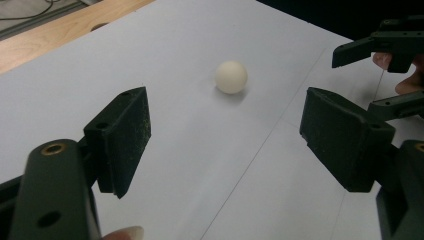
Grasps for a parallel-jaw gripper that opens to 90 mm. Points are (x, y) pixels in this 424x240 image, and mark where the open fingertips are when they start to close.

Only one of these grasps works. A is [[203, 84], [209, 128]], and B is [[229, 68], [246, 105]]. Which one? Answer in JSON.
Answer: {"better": "B", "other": "misses"}

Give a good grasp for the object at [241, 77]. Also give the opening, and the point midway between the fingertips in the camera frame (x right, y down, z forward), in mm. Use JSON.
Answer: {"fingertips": [[212, 68], [244, 107]], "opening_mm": 74, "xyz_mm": [21, -41, 272]}

